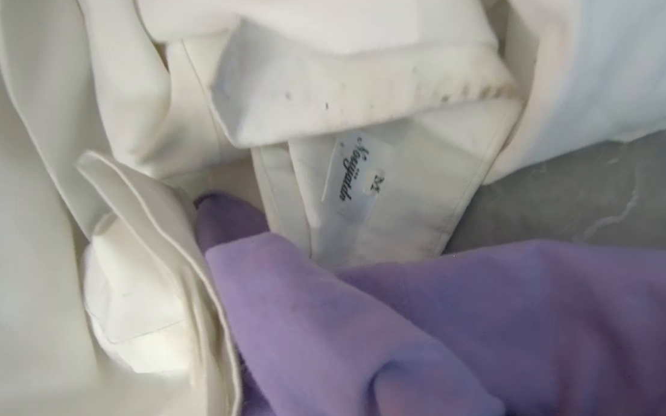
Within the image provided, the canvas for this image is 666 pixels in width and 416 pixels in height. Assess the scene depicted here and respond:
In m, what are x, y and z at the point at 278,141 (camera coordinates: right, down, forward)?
(-0.017, -0.022, 0.150)

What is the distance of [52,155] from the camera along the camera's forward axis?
6.84 inches

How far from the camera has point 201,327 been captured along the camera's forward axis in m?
0.127

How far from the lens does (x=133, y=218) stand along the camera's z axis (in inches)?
5.28

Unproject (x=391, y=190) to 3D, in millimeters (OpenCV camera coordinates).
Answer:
(24, -7, 162)

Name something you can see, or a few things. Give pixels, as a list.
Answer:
- cloth [628,369]

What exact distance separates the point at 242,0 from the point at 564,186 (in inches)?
5.68

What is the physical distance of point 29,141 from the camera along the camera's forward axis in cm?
17.5

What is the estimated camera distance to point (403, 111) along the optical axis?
132mm

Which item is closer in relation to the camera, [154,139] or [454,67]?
[454,67]

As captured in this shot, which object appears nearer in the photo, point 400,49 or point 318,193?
point 400,49

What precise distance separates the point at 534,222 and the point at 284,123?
0.376 ft

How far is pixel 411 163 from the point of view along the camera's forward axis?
158mm

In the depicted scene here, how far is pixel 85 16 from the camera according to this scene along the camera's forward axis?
6.64 inches

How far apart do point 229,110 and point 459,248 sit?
0.361 ft

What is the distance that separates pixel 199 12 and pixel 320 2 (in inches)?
1.75

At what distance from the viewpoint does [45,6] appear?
0.553ft

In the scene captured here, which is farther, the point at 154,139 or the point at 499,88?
the point at 154,139
